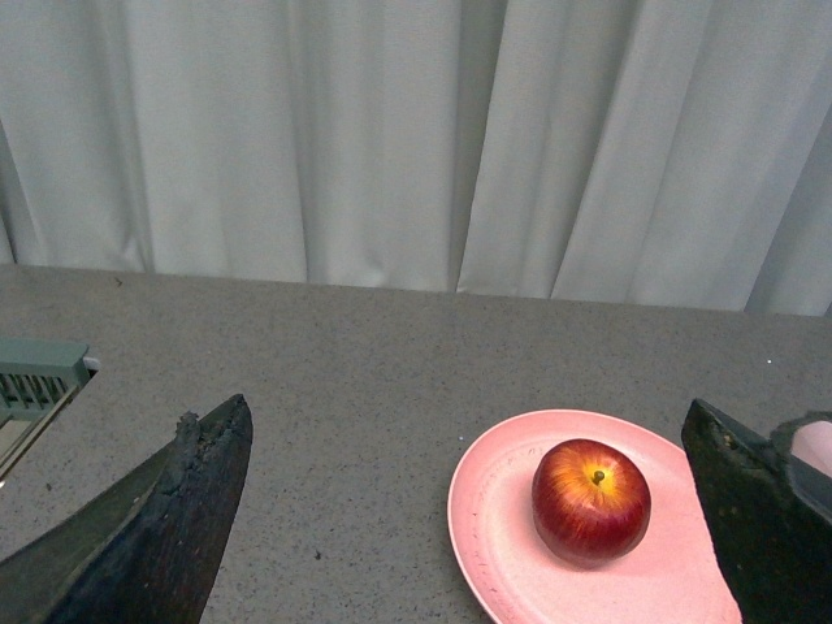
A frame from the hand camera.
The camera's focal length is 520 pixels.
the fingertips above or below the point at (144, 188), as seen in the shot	Below
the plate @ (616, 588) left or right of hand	Right
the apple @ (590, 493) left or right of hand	Right
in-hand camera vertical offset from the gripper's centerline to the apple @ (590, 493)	Down 202 mm
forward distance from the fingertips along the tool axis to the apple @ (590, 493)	158 mm
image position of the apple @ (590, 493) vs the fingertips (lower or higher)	Lower
